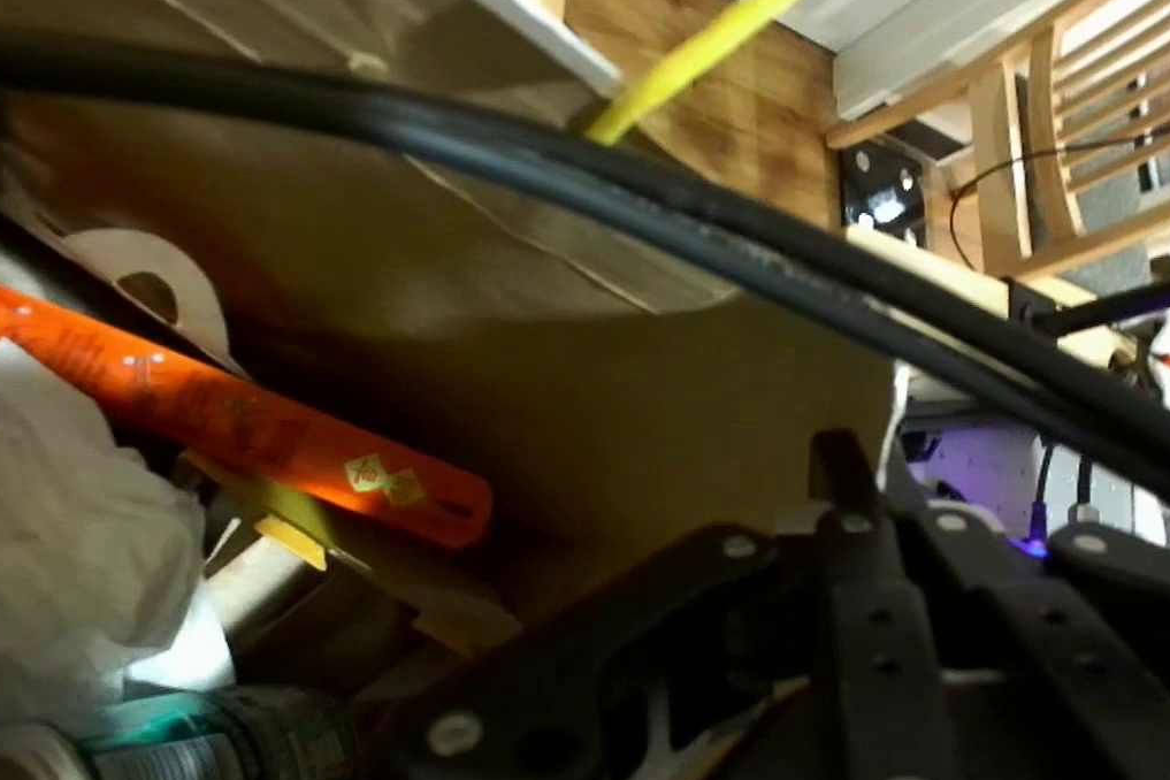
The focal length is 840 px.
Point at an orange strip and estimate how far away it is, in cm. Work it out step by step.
Position in the image: (278, 422)
Opposite edges: (204, 459), (237, 379)
Size in pixels = sqrt((237 - 204)^2 + (459 - 379)^2) = 87 px
Real size: about 2.4 cm
Depth = focal length * real size / size in pixels = 840 * 2.4 / 87 = 23.2 cm
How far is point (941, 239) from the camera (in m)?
2.090
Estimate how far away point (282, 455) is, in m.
0.235
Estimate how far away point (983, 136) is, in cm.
166.0
